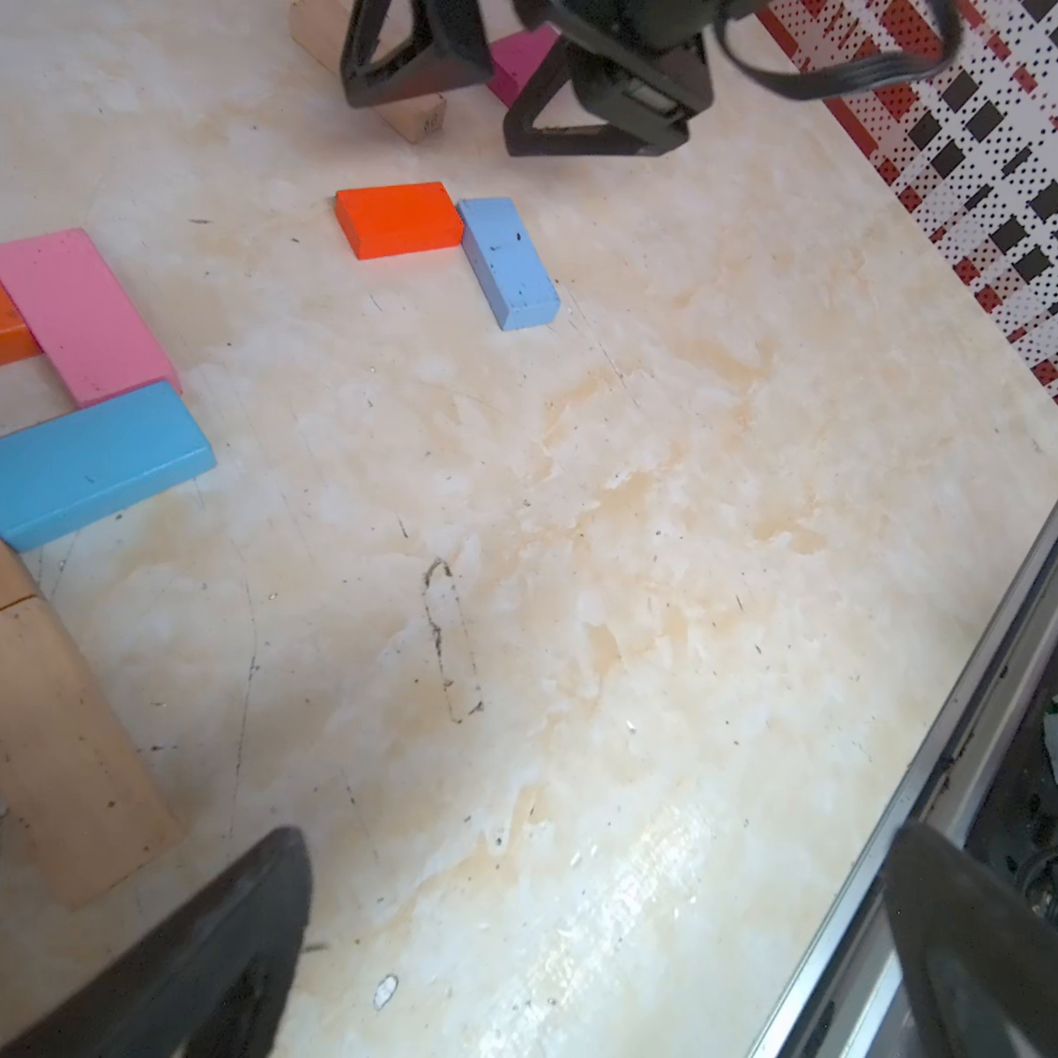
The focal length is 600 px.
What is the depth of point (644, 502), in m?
0.28
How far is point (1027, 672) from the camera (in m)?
0.34
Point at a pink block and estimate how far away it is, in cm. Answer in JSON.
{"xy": [108, 358], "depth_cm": 19.4}
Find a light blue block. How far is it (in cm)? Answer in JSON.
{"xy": [103, 457], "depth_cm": 18.4}
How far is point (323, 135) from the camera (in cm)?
28.0
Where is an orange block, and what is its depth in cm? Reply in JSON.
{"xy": [403, 218], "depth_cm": 26.5}
